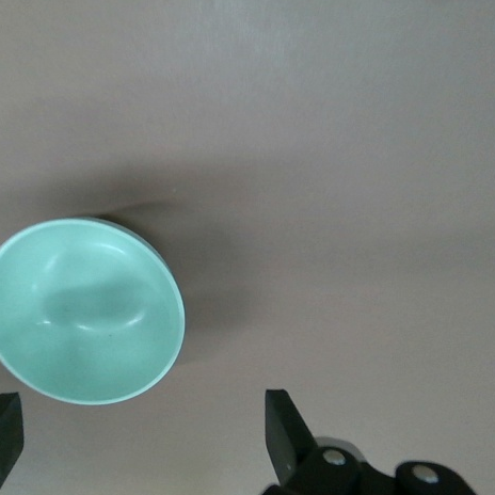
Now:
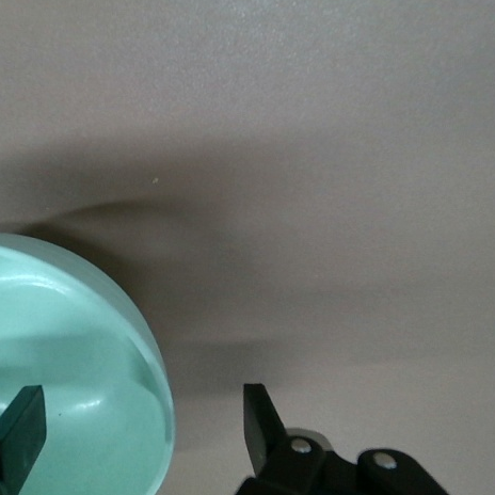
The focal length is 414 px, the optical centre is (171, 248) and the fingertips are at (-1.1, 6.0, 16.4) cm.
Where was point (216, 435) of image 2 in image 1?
[210, 354]
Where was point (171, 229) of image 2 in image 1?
[183, 219]
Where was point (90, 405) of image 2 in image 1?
[128, 328]
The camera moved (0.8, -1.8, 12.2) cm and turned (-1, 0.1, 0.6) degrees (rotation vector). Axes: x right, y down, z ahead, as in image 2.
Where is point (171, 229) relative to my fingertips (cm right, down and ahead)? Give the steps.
Same point in image 1: (183, 219)
Lens distortion: small
With the camera's turn undone = (183, 219) rotated by (1, -0.1, -0.6) degrees = (182, 212)
Parallax in y = 212 - 229 = -17 px
Pixels from centre = 212 - 248 = -36 px
Depth = (focal length × move down - pixels from centre × move ahead) / parallax = (414 × (-1.8) - (-36) × 12.2) / (-17) = (-745.2 - (-439.2)) / (-17) = -306 / (-17) = 18.0 cm
Right of the camera = (x - centre x) × depth / focal length = (171 - 171) × 18.0 / 414 = 0.0 cm
Down from the camera = (y - centre y) × depth / focal length = (229 - 248) × 18.0 / 414 = -0.8 cm
From the fingertips = (right, down, depth) - fingertips = (0.0, -0.8, 18.0) - (-1.1, 6.0, 16.4) = (1.1, -6.8, 1.6) cm
Between the fingers? no
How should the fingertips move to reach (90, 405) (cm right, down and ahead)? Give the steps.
Same point in image 1: (128, 328)
Lens distortion: small
With the camera's turn undone = (128, 328) rotated by (1, -0.1, -0.6) degrees = (128, 321)
Parallax in y = 321 - 405 = -84 px
Pixels from centre = 321 - 248 = 73 px
Depth = (focal length × move down - pixels from centre × move ahead) / parallax = (414 × (-1.8) - 73 × 12.2) / (-84) = (-745.2 - 890.6) / (-84) = -1635.8 / (-84) = 19.5 cm
Right of the camera = (x - centre x) × depth / focal length = (90 - 171) × 19.5 / 414 = -3.8 cm
Down from the camera = (y - centre y) × depth / focal length = (405 - 248) × 19.5 / 414 = 7.4 cm
From the fingertips = (right, down, depth) - fingertips = (-3.8, 7.4, 19.5) - (-1.1, 6.0, 16.4) = (-2.7, 1.4, 3.1) cm
Between the fingers? no
